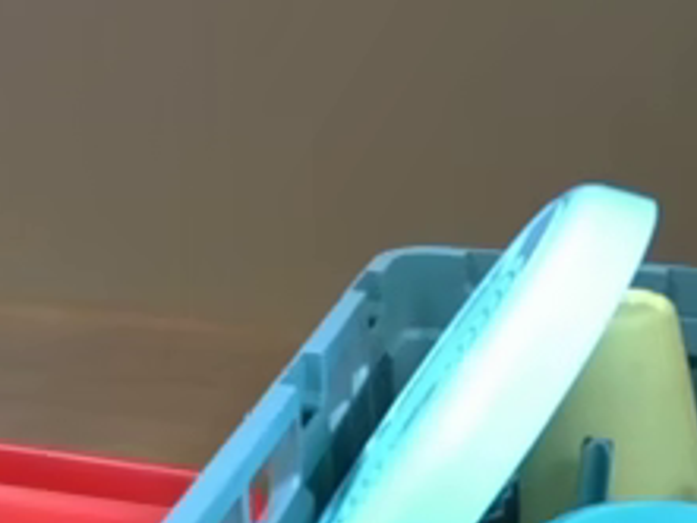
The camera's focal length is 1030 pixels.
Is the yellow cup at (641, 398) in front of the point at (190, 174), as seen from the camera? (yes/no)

yes

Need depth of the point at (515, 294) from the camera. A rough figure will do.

25 cm

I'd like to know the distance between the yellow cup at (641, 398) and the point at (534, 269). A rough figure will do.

12 cm

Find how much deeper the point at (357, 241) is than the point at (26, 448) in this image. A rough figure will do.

16 cm

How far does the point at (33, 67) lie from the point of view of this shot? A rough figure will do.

66 cm

